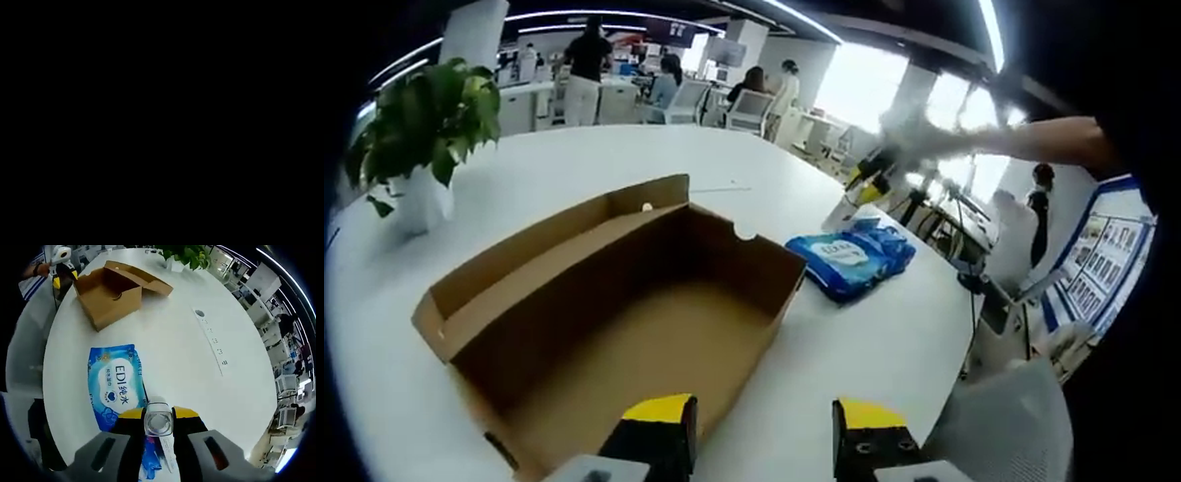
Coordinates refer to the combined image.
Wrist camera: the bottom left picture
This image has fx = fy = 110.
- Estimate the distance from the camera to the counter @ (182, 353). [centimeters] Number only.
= 27.6
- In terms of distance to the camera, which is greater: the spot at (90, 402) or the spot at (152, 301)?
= spot at (152, 301)
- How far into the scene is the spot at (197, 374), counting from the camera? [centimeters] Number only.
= 26.5
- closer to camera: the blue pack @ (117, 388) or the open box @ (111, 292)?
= blue pack
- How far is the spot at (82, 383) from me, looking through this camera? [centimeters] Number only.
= 20.4
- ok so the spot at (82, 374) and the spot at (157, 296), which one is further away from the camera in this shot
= spot at (157, 296)
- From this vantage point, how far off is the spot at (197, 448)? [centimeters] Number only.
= 4.3
